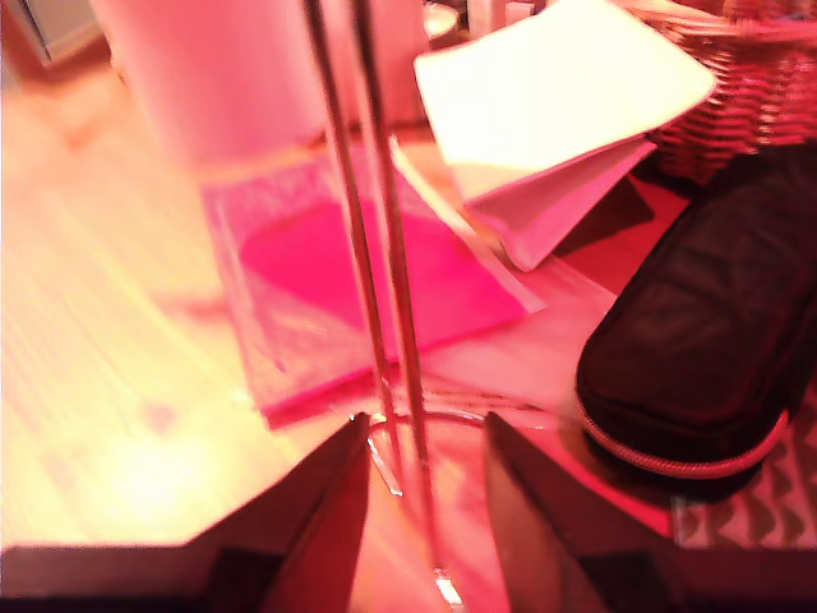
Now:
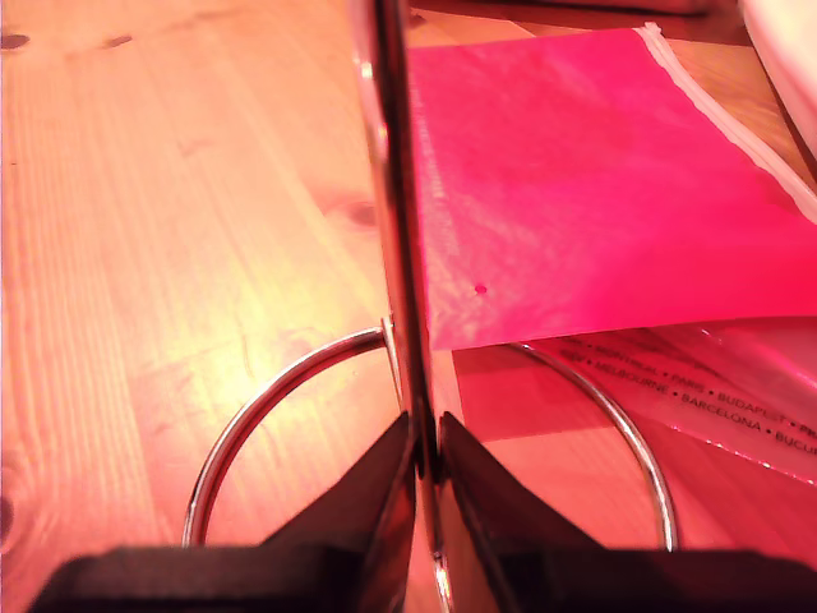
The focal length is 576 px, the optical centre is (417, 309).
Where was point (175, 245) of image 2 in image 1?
[55, 363]
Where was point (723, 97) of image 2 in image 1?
[440, 186]
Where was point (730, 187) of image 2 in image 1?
[440, 249]
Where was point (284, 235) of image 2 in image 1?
[140, 339]
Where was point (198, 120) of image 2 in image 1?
[53, 264]
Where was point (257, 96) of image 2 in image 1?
[99, 236]
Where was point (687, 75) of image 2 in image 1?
[415, 174]
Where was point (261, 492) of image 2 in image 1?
[153, 507]
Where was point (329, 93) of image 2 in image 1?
[160, 224]
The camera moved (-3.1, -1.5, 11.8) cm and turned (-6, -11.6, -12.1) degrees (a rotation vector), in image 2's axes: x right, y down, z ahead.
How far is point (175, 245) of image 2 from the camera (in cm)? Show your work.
Same point in image 1: (55, 363)
Lens distortion: small
With the camera's turn undone = (55, 363) rotated by (6, 11.6, 12.1) degrees = (203, 242)
Parallax in x = 203 - 175 = 28 px
Pixels from centre = 203 - 417 = -214 px
Depth = (focal length × move right - pixels from centre × move ahead) / parallax = (576 × (-3.1) - (-214) × 11.8) / 28 = (-1785.6 - (-2525.2)) / 28 = 739.6 / 28 = 26.4 cm
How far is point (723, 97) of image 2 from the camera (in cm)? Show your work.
Same point in image 1: (440, 186)
Lens distortion: small
With the camera's turn undone = (440, 186) rotated by (6, 11.6, 12.1) degrees = (595, 137)
Parallax in x = 595 - 723 = -128 px
Pixels from centre = 595 - 417 = 178 px
Depth = (focal length × move right - pixels from centre × move ahead) / parallax = (576 × (-3.1) - 178 × 11.8) / (-128) = (-1785.6 - 2100.4) / (-128) = -3886 / (-128) = 30.4 cm
